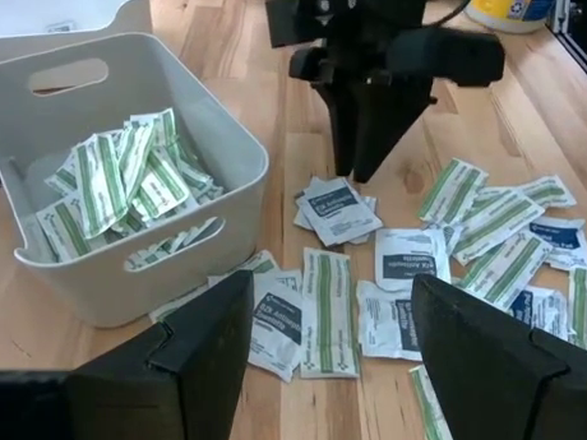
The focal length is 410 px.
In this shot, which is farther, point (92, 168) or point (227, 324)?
point (92, 168)

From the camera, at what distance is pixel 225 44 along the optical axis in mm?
490

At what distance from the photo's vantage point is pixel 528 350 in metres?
0.065

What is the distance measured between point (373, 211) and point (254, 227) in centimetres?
10.6

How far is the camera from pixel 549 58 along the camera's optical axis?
0.500 meters

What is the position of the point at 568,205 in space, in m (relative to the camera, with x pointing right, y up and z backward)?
(0.225, 0.011, -0.331)

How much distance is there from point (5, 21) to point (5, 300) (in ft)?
1.157

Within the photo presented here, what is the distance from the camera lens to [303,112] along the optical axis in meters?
0.406

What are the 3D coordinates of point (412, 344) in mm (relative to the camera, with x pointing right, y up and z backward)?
(73, -77, -250)

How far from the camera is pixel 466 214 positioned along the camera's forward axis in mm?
323

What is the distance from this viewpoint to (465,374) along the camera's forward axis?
79 millimetres

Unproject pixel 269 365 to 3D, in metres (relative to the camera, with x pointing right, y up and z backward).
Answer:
(-0.014, -0.085, -0.239)

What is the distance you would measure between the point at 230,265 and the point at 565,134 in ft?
1.164

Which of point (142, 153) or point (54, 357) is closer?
point (54, 357)

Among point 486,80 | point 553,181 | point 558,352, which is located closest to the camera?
point 558,352

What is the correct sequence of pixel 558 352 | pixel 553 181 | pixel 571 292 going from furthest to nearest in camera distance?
pixel 553 181, pixel 571 292, pixel 558 352

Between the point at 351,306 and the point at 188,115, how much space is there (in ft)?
0.643

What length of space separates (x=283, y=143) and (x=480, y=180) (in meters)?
0.174

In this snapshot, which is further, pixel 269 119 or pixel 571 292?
pixel 269 119

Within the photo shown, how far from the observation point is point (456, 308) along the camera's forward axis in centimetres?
8.3

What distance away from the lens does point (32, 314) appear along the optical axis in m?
0.258

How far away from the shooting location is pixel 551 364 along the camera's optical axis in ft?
0.199

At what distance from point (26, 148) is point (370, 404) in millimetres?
317
